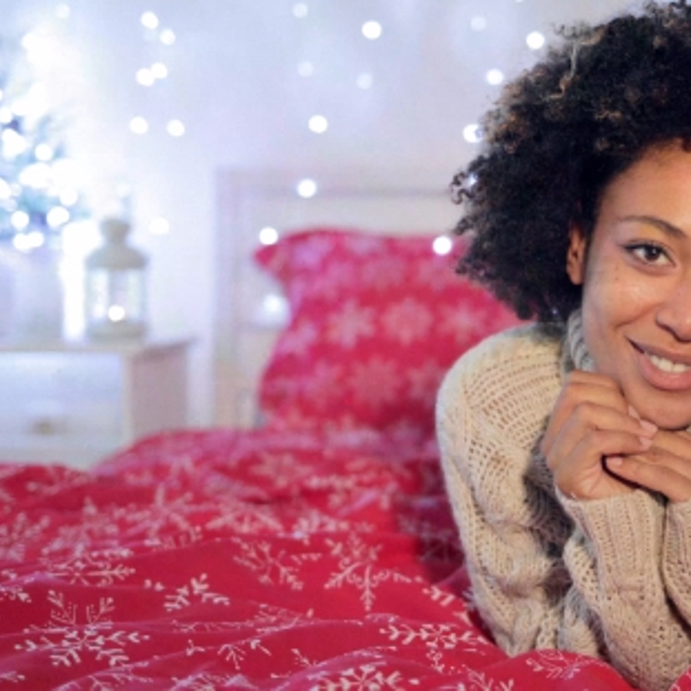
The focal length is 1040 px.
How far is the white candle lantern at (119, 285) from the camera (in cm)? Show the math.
Endpoints: (113, 217), (112, 339)
Real size ≈ 28.1 cm
Apparent size = √((113 − 112)² + (339 − 217)²) = 122 px
Depth = focal length × real size / apparent size = 1040 × 28.1 / 122 = 239.5 cm
